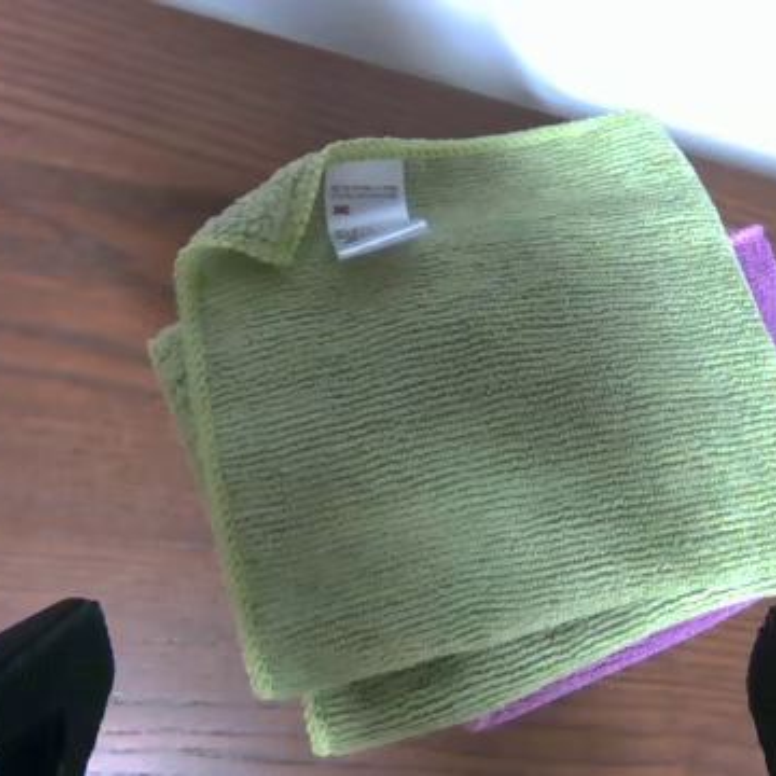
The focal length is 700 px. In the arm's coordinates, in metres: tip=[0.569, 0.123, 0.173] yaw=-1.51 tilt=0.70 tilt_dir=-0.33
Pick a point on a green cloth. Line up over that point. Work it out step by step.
Green cloth: pixel (496, 430)
Spot straight below the gripper: (331, 589)
Error right in the picture: about 0.035 m
Error up in the picture: about 0.036 m
Picture right, in the arm's axes = (cos(yaw), sin(yaw)) = (cos(-1.51), sin(-1.51)) = (0.061, -0.998)
Picture up, in the arm's axes = (-sin(yaw), cos(yaw)) = (0.998, 0.061)
Move = error right * picture right + error up * picture up = 0.035 * (0.061, -0.998) + 0.036 * (0.998, 0.061) = (0.038, -0.033) m
New position = tip + move = (0.569, 0.123) + (0.038, -0.033) = (0.607, 0.090) m
Distance to move = sqrt(0.038^2 + (-0.033)^2) = 0.050 m
Lined up before the move (within 0.02 m)? 0.050 >= 0.02, so no
